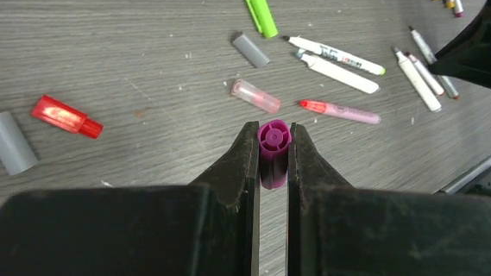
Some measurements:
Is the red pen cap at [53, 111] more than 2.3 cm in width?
no

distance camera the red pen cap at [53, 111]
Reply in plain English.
I'd estimate 17.2 cm.

